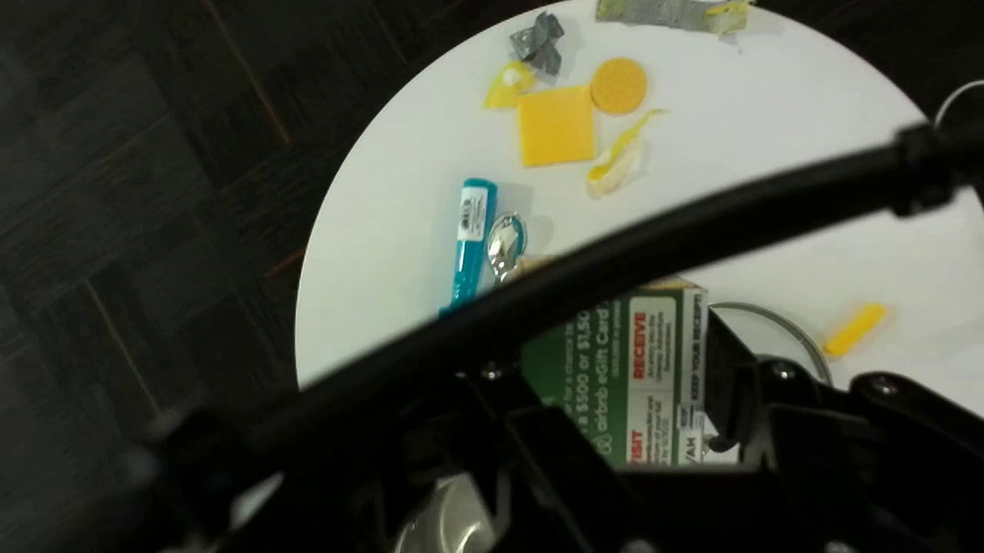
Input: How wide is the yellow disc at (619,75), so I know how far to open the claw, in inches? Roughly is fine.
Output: 2in
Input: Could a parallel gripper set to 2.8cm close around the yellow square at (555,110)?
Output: no
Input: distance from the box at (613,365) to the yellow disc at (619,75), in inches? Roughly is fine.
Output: 16in
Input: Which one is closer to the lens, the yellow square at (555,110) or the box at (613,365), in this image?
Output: the box
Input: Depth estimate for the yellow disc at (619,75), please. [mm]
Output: 485mm
